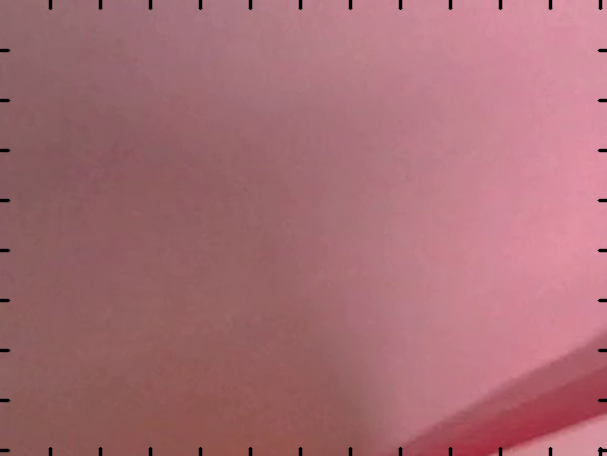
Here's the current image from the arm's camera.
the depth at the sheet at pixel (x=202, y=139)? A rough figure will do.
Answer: About 78 mm.
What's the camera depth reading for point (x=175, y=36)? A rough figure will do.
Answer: Somewhere near 74 mm.
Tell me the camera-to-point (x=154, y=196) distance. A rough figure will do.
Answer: About 77 mm.
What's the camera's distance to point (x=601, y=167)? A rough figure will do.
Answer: 104 mm or so.
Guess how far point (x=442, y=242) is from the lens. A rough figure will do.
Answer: 95 mm, roughly.
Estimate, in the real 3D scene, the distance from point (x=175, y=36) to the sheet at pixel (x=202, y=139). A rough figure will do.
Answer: Just about 9 mm.
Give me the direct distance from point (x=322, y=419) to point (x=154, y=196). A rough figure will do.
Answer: About 33 mm apart.
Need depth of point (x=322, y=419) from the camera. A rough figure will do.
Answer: Estimated at 94 mm.
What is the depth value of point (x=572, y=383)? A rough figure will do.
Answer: Around 113 mm.
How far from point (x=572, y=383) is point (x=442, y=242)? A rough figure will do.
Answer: I'd say 35 mm.
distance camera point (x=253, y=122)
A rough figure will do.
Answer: I'd estimate 80 mm.
